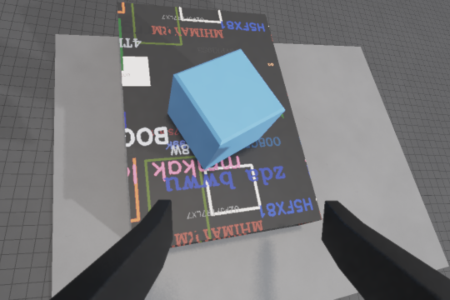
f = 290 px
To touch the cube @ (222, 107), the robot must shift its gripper 12 mm left, 51 mm up and 26 mm forward.
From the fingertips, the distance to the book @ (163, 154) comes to 72 mm.
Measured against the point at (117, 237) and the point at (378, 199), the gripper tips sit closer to the point at (117, 237).
